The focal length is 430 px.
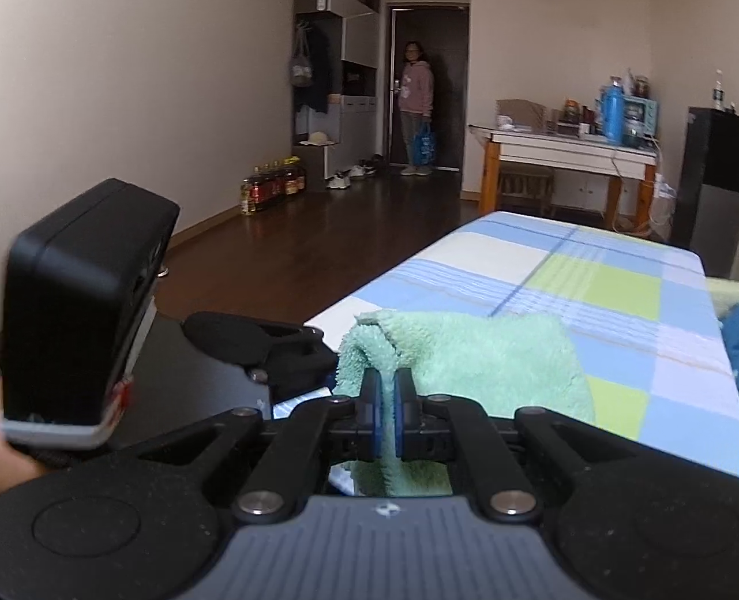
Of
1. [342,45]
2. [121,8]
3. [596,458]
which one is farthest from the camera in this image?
[342,45]

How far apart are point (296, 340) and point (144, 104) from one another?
2443 mm

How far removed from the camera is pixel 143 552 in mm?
45

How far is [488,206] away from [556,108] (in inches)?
61.85

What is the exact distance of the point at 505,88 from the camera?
3.098m

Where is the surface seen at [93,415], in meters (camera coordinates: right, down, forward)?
(-0.073, 0.031, 0.094)

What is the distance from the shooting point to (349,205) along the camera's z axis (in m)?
3.248

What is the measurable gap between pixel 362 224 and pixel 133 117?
1610 mm

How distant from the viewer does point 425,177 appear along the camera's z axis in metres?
4.257

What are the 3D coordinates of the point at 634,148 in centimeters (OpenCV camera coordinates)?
(142.6, -80.5, 190.0)

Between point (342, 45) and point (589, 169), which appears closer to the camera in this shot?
point (589, 169)

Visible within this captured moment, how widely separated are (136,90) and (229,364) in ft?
8.008

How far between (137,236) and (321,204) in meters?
3.281

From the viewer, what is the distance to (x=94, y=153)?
5.833 ft

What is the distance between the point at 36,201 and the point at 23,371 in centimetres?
210.4

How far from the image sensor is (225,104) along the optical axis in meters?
2.665

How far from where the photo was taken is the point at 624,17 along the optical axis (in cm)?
249.4

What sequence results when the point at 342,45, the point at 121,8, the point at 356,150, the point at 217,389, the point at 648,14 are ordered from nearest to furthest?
the point at 217,389, the point at 121,8, the point at 648,14, the point at 342,45, the point at 356,150

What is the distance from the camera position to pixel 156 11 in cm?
183.3

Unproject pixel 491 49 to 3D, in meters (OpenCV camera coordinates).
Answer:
(0.985, -2.049, 2.999)

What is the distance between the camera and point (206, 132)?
8.424ft

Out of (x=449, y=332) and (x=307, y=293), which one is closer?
(x=449, y=332)

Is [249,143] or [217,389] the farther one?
[249,143]
